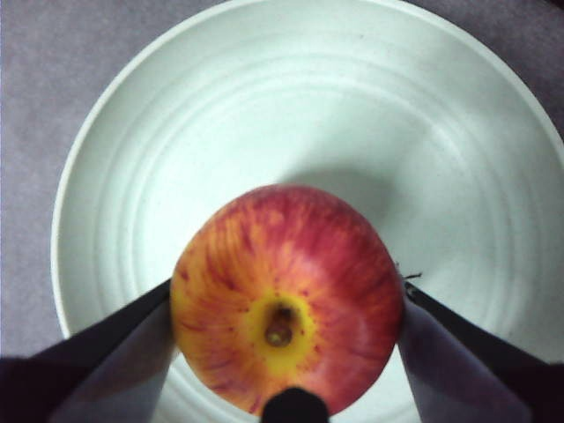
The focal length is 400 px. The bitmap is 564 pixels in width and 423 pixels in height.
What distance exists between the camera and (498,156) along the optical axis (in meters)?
0.156

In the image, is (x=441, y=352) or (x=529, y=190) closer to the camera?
(x=441, y=352)

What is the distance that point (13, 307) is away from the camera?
194mm

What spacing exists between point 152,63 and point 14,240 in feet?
0.372

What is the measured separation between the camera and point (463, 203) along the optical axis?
15.9 cm

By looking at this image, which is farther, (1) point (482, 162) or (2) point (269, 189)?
(1) point (482, 162)

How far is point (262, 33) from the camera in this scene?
0.157m

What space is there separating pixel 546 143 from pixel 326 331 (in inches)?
4.39

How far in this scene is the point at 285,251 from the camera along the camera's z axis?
96mm

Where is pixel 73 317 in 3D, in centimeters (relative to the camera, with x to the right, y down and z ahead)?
(-8.8, 4.4, 16.3)

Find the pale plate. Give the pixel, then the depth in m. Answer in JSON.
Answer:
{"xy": [441, 132], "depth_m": 0.159}

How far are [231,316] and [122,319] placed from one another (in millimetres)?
26

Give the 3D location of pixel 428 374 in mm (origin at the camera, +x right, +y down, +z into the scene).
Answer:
(36, 42, 103)

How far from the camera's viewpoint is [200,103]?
0.568 ft

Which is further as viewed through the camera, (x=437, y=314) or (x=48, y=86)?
(x=48, y=86)

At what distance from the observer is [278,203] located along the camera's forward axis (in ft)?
0.334

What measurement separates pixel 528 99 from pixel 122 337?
14.9cm

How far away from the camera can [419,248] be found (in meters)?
0.162
